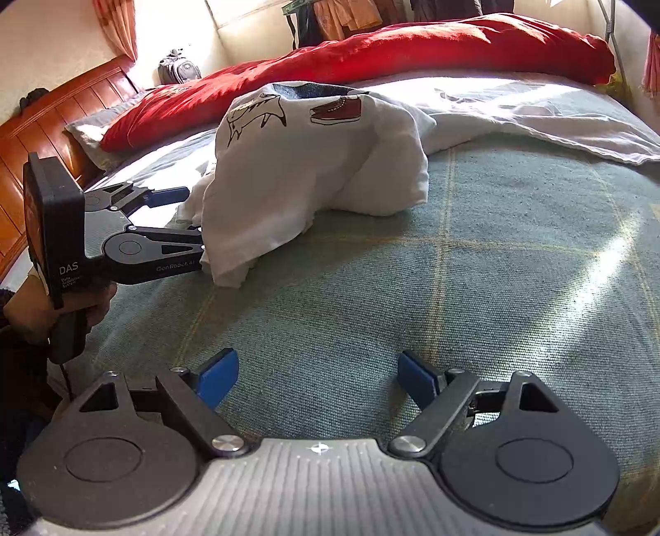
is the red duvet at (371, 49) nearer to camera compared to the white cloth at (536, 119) No.
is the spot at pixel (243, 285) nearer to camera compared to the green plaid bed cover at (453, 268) No.
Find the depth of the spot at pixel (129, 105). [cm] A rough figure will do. That's 117 cm.
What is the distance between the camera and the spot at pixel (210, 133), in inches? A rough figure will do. 27 in or so.
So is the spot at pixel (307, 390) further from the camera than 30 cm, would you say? No.
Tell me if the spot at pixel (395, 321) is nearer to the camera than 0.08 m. No.
